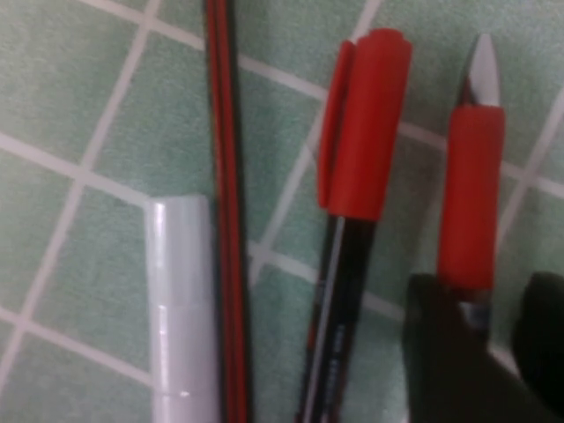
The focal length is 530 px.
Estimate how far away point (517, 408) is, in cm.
6.5
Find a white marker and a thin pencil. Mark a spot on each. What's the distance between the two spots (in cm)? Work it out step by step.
White marker: pixel (181, 300), depth ~ 12.3 cm
Thin pencil: pixel (225, 175), depth ~ 13.0 cm
Difference across the image ~ 3.1 cm
Depth difference = 13.0 - 12.3 = 0.7 cm
Distance = sqrt(difference across the image**2 + depth difference**2) = sqrt(3.1**2 + 0.7**2) = 3.2 cm
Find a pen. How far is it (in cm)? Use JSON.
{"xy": [469, 181], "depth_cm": 11.3}
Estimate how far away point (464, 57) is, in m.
0.128
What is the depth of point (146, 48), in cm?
13.5
